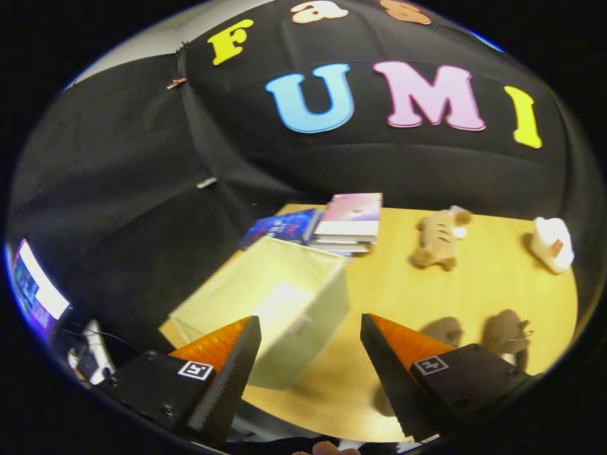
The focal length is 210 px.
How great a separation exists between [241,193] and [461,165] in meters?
1.03

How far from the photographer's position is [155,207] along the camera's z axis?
0.78 meters

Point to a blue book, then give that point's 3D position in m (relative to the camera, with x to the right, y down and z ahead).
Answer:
(284,227), at (-0.064, 0.001, 0.683)

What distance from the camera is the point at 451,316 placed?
0.967 ft

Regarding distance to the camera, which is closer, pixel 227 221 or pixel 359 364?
pixel 359 364

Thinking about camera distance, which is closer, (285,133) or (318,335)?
(318,335)

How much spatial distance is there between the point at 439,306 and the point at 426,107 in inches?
26.29

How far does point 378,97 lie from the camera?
1.734 ft

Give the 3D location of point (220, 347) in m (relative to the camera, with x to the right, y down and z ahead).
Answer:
(-0.049, 0.077, 0.092)

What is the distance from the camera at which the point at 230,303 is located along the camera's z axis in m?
0.40

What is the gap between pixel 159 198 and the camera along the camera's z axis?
790mm

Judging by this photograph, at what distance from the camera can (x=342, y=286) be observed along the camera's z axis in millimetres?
331

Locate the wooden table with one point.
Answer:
[489,284]

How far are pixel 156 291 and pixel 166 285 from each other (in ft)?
0.21

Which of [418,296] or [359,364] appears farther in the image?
[418,296]

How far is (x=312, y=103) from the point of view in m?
0.64

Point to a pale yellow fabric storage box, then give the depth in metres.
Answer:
(306, 341), 0.279 metres

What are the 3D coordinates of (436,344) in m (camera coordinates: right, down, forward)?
(0.073, 0.074, 0.079)

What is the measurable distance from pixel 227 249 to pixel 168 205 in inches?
16.82

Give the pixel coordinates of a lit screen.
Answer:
(37, 287)

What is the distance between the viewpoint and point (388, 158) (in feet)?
2.16

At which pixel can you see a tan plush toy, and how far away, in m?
[439, 239], 0.422 m
